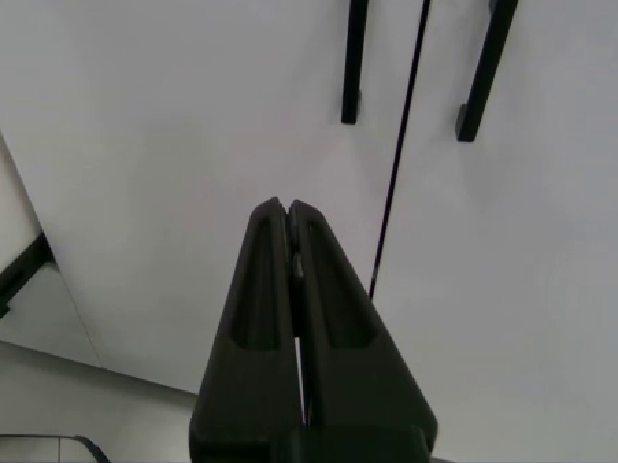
In this photo, of the surface at (455, 333) and the surface at (132, 48), the one closer to the camera is the surface at (132, 48).
In this photo, of the surface at (193, 26) and the surface at (154, 125), the one closer to the camera is the surface at (193, 26).
The range from the camera to the cabinet doors seen at (229, 143) is 15 in.
Between the surface at (472, 80) and the surface at (145, 177), the one that lies farther from the camera is the surface at (145, 177).
Seen from the camera, the surface at (208, 123) lies at a depth of 15 in.
